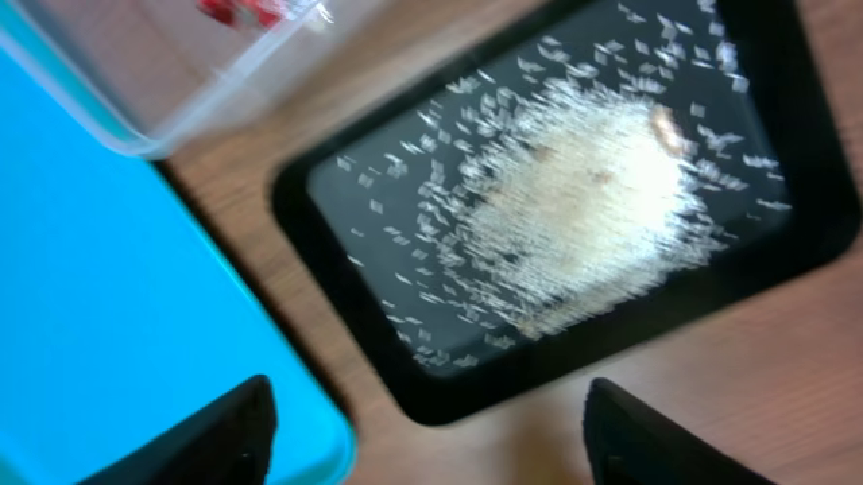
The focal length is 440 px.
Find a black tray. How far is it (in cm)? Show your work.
Position in the image: (796, 237)
Edge pixels: (323, 288), (817, 77)
Span in the image = √((817 - 323)² + (288 - 77)²) = 537 px
True span ≈ 28.3 cm
Distance from the camera = focal length · true span / span in the image = 440 · 28.3 / 537 = 23.2 cm
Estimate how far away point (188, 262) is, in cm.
30.2
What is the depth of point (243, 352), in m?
0.319
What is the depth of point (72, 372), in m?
0.338
